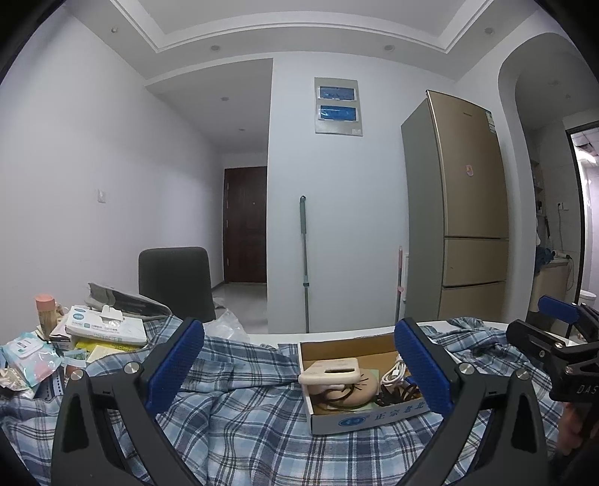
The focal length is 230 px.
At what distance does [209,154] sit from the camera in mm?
3242

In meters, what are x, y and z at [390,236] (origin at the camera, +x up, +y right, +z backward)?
(0.106, 0.606, -1.441)

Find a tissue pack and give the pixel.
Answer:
[106,325]

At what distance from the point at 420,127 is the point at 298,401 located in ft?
4.70

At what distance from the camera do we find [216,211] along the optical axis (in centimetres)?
379.3

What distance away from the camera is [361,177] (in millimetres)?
1419

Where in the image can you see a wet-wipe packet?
(29, 355)

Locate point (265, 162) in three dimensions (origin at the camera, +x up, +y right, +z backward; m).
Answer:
(1.639, -0.612, -3.953)

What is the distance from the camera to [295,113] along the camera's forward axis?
139.2 centimetres

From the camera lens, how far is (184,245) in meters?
2.65

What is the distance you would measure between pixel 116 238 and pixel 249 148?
299.1cm

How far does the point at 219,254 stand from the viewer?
12.987 ft

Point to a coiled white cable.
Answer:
[393, 374]

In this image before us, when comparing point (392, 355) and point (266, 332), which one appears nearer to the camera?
point (392, 355)

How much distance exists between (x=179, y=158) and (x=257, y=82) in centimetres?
130.6

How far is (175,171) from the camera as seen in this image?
7.602ft

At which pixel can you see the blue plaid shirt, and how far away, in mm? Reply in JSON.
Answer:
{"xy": [239, 423], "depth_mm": 214}

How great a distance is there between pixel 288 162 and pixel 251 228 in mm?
2741

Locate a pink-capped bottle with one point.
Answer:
(46, 314)

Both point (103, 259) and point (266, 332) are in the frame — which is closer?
point (103, 259)

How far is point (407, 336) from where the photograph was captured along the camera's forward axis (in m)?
0.10

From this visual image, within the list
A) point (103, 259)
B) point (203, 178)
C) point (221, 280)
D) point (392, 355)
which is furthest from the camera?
point (221, 280)
